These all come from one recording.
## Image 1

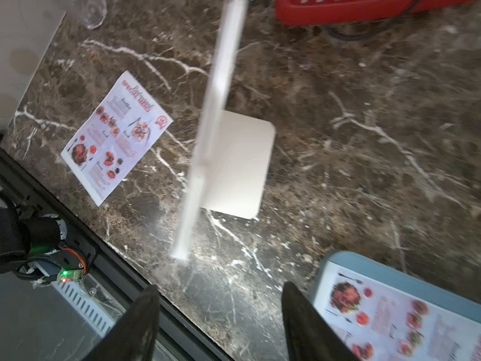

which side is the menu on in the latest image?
left
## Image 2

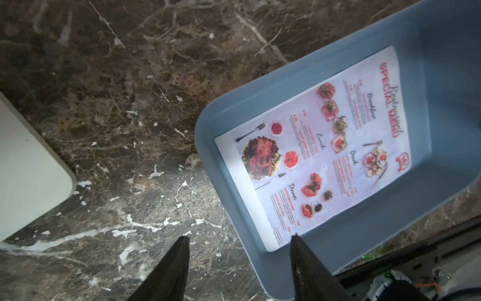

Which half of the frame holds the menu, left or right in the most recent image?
right
